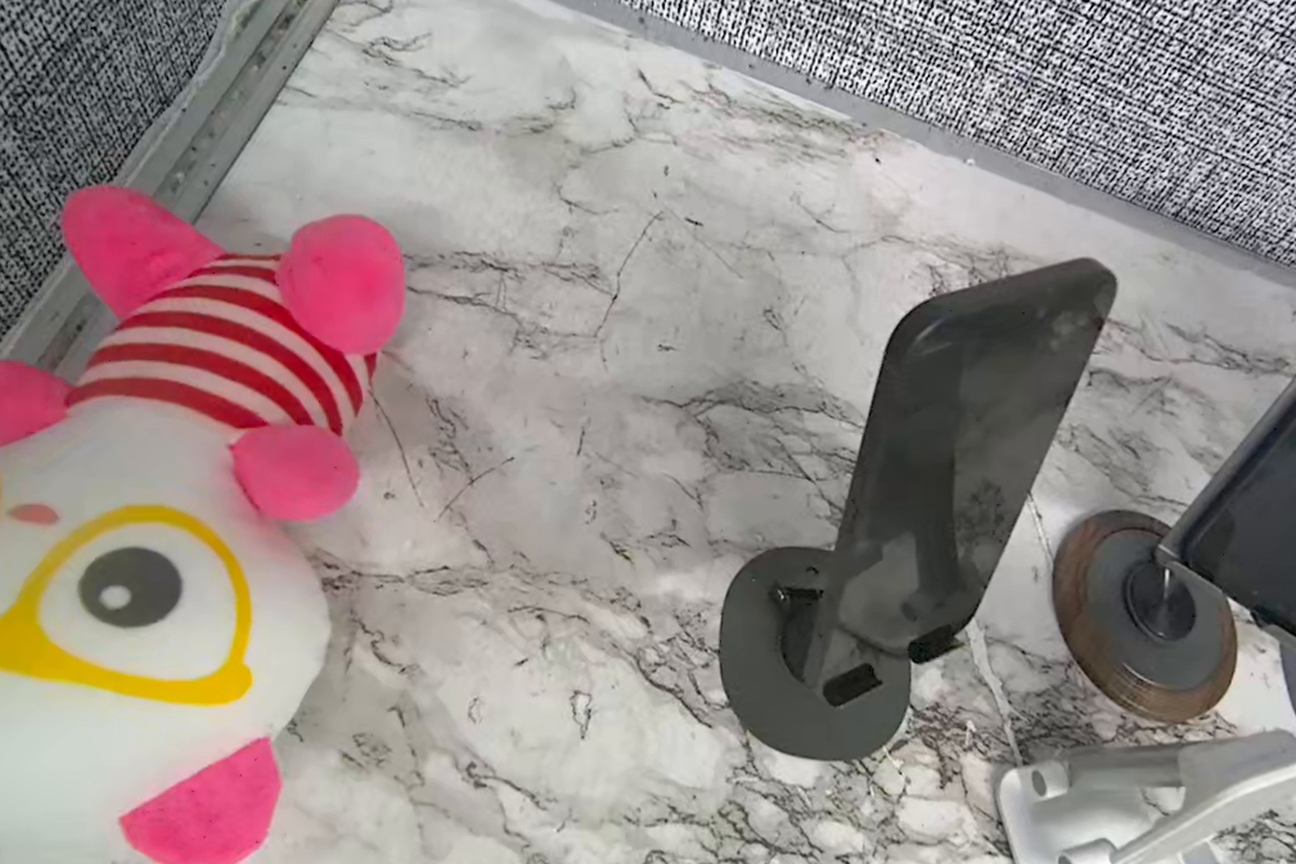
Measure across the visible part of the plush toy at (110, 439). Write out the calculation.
Actual size ~ 18.0 cm
Endpoints: (20, 837), (162, 210)
Size in pixels = sqrt((162 - 20)**2 + (837 - 210)**2) = 643 px
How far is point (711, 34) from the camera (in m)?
0.52
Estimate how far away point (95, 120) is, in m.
0.40
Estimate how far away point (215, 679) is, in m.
0.23
